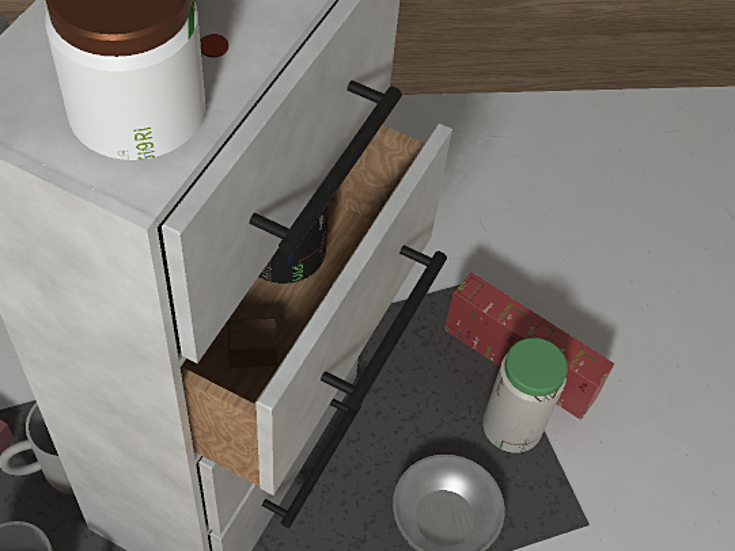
- So how far away from us is the point at (241, 505) in this picture? Use meters. Digits only.
= 1.019
- Give me the direct distance from the bowl @ (449, 508) to the jar @ (127, 53). Use meters. Digits only.
= 0.768
- Tell me the distance from the camera to the jar @ (127, 53). Use meters. Digits only.
= 0.545
